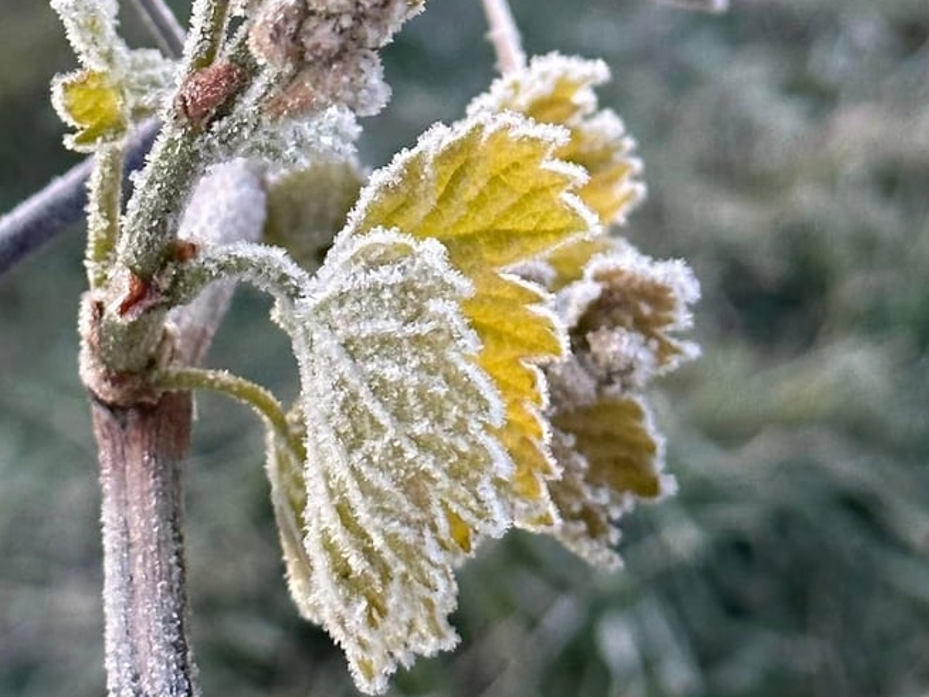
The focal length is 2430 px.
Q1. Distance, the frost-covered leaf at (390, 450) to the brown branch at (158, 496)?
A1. 22 millimetres

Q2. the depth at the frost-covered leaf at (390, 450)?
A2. 209 millimetres

